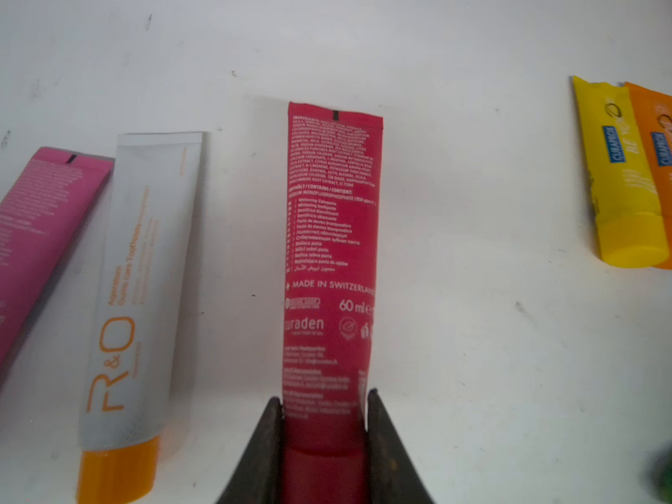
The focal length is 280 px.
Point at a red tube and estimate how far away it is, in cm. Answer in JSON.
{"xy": [332, 245], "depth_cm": 9.5}
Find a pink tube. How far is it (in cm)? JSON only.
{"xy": [0, 280], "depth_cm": 13.4}
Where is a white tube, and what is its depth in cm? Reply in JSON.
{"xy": [144, 280], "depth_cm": 13.8}
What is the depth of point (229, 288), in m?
0.161
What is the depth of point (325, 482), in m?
0.076
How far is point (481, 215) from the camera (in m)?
0.193
